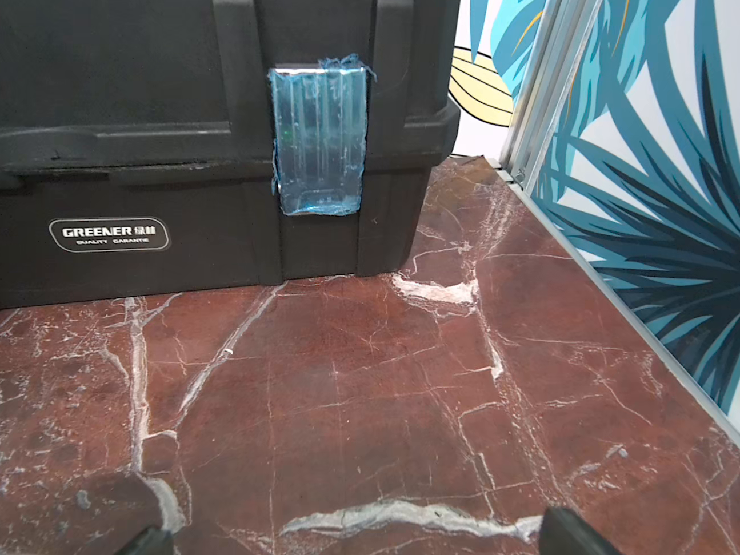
Cam-frame end effector up/down to face the black toolbox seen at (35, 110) ... up
the black toolbox offset from gripper (L/R) ... left by 14.6cm
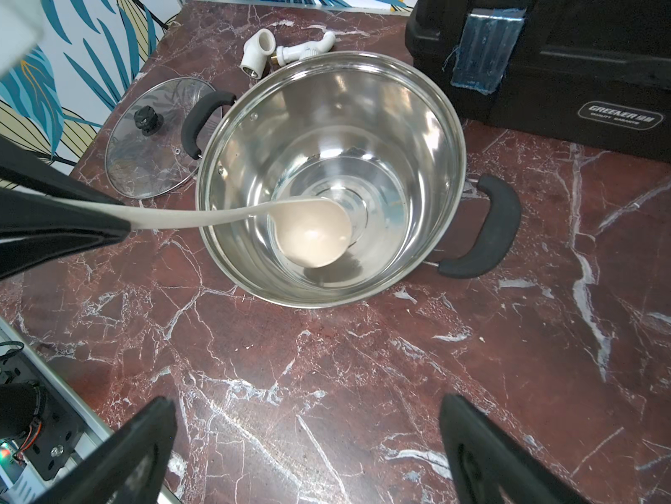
Cam-frame end effector up/down to face the black toolbox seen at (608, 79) ... up
the black toolbox offset from gripper (L/R) ... right by 26.3cm
